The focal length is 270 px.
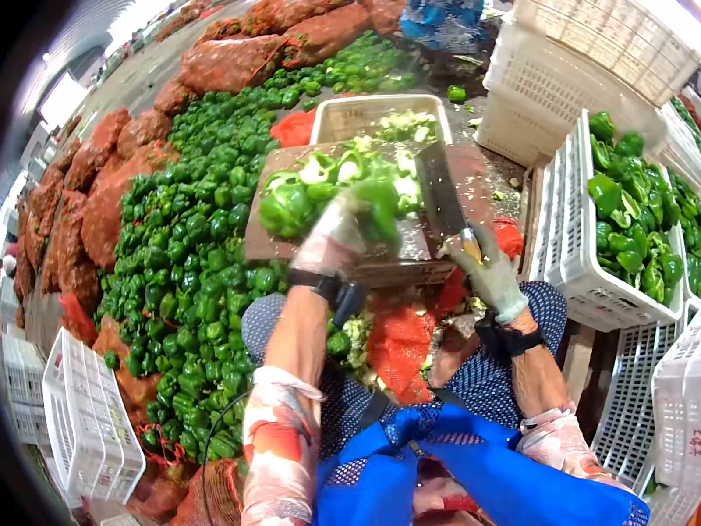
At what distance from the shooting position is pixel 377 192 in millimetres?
382

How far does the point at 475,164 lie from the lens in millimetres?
545

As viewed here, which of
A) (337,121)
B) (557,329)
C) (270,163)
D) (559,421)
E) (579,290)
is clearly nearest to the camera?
(559,421)

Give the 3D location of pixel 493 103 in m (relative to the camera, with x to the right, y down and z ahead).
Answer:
(0.467, -0.565, 0.715)

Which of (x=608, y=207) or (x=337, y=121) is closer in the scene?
(x=608, y=207)

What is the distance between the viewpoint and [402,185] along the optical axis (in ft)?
1.68

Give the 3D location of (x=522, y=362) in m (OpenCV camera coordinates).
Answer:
(0.224, 0.134, 0.288)

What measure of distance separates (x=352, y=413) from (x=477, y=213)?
18.00 inches

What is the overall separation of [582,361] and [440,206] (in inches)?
23.86

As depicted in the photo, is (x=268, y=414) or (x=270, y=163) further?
(x=270, y=163)

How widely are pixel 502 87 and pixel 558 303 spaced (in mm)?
725

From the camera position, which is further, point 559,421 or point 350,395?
point 350,395

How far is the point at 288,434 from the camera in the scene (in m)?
0.23

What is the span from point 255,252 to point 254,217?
0.08m

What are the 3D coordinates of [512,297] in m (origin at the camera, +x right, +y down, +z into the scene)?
(0.204, 0.043, 0.295)

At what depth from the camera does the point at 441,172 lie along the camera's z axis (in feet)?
1.23

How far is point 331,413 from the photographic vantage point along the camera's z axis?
0.39 m

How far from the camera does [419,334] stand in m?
0.66

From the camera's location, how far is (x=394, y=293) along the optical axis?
0.73 m

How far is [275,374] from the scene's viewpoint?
0.27 m

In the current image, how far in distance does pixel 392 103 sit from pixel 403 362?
740mm

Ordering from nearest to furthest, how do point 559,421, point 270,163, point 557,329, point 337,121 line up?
point 559,421, point 557,329, point 270,163, point 337,121

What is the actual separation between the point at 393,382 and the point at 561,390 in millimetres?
423
